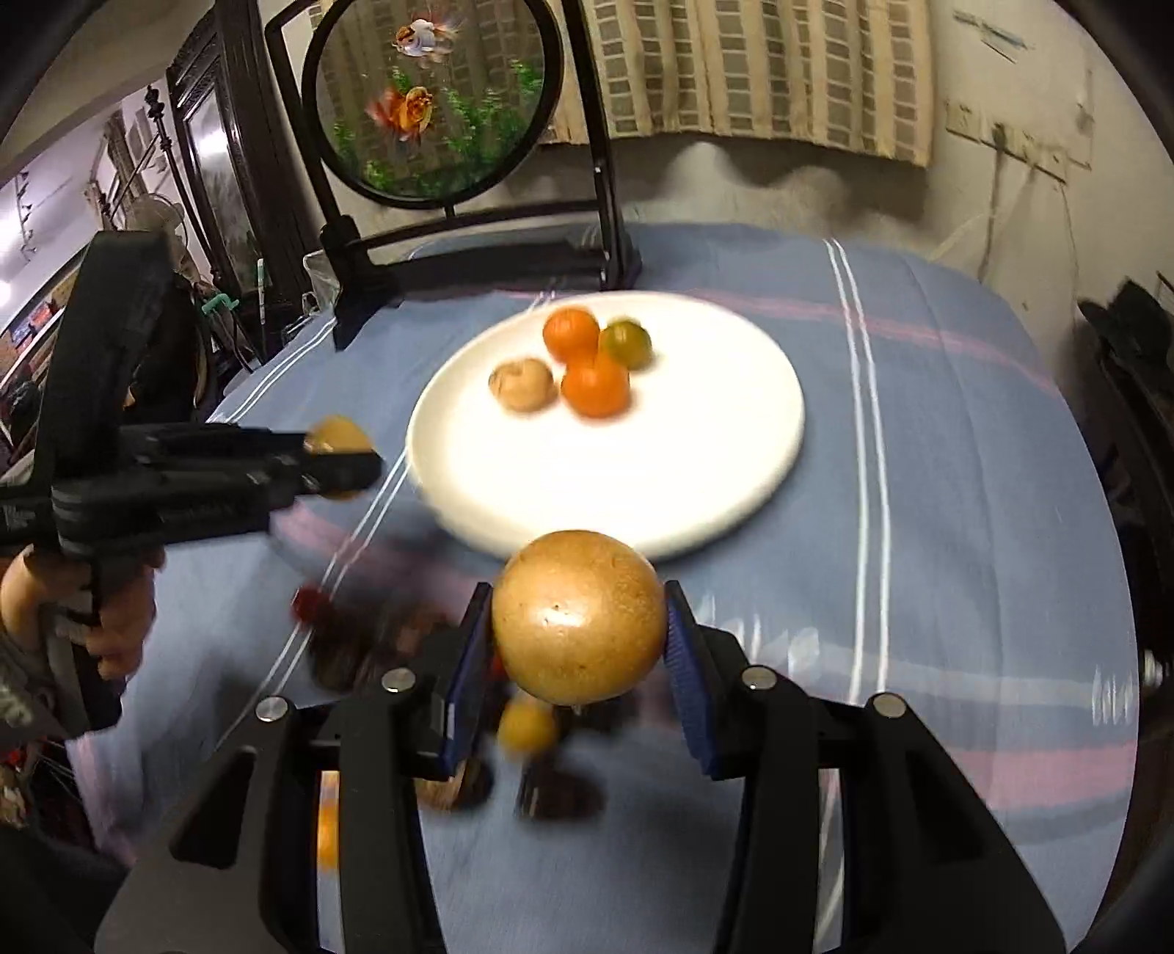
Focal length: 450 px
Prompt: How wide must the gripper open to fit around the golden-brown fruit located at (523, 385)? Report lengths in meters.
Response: 0.042

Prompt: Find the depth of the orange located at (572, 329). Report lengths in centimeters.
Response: 32.8

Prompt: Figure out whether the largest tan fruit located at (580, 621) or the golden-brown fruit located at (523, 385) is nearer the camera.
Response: largest tan fruit

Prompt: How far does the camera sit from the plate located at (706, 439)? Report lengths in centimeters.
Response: 27.1

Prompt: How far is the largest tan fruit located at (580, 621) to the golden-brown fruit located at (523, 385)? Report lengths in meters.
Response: 0.226

